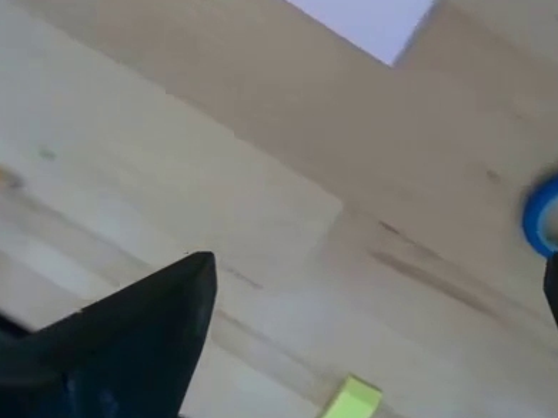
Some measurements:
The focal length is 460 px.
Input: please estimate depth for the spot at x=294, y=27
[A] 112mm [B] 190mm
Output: B
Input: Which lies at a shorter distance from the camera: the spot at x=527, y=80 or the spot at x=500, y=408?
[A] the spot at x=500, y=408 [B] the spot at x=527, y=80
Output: B
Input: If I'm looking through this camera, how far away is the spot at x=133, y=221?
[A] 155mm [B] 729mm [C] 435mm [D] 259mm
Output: D
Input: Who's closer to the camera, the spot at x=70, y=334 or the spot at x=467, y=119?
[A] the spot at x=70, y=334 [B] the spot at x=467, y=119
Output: A
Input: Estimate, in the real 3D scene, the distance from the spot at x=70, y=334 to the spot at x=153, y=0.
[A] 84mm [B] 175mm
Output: B
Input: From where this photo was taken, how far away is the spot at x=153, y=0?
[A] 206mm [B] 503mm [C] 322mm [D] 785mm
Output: A
